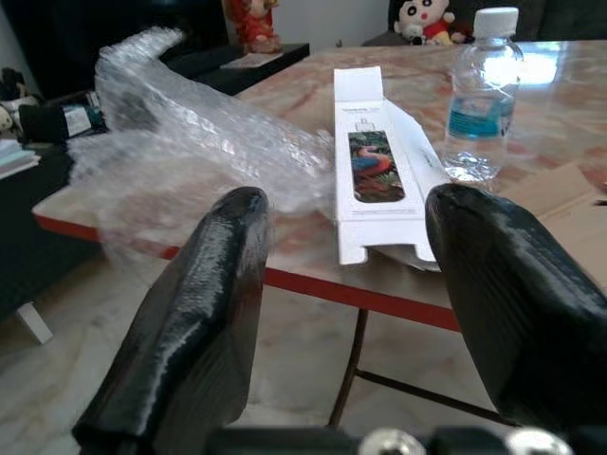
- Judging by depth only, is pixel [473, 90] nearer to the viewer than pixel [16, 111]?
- yep
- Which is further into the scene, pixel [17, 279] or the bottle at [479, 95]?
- pixel [17, 279]
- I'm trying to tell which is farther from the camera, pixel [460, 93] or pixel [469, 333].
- Pixel [460, 93] is deeper.
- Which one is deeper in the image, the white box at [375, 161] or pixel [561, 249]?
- The white box at [375, 161].
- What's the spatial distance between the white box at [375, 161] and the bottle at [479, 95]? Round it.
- Around 10 cm.
